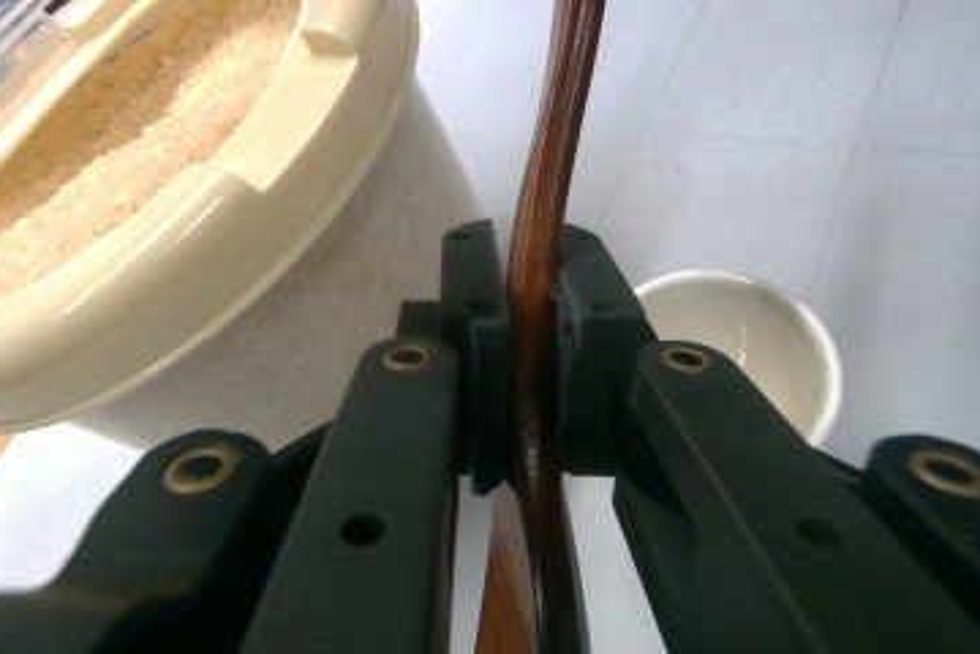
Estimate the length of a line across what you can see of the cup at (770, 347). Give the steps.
Real span ~ 5.2 cm
Edge pixels: (667, 275), (840, 397)
Span in pixels = sqrt((840 - 667)**2 + (397 - 275)**2) = 212 px
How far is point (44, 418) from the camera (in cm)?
13.5
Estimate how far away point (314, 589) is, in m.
0.047
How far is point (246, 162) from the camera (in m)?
0.132
